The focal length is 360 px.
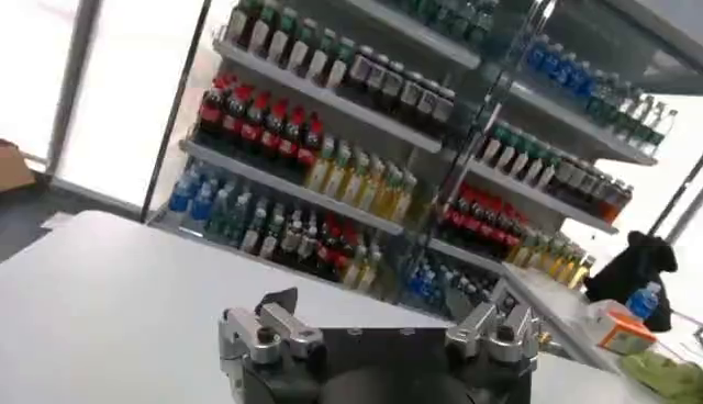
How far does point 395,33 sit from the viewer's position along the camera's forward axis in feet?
4.415

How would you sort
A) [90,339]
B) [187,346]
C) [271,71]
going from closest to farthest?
[90,339] < [187,346] < [271,71]

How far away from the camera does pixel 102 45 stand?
1657 millimetres

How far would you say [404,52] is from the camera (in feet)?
4.795

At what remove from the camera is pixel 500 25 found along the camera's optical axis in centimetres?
130.3

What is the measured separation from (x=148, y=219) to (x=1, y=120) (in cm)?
113.0

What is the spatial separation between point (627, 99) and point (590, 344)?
112.5 centimetres

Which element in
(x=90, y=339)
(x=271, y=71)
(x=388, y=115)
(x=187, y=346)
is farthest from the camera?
(x=388, y=115)

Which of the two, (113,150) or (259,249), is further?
(113,150)

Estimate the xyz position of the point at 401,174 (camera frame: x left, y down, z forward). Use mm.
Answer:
(-192, -129, 1431)

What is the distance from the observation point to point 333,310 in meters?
0.581

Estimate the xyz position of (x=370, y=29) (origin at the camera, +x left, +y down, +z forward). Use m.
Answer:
(-0.074, -0.725, 1.473)

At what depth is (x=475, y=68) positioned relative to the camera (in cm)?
138.1

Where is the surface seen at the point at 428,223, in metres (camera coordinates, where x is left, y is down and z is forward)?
(-0.286, 0.063, 1.361)

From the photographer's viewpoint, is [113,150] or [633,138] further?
[113,150]

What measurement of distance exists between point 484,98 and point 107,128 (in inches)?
68.54

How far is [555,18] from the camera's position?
1525 millimetres

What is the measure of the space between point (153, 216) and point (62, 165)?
3.027ft

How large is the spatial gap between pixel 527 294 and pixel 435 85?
82.5cm

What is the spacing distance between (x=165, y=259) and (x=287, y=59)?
0.965m

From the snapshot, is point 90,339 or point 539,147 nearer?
point 90,339

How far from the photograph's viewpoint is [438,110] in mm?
1400

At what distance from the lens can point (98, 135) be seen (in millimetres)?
1771
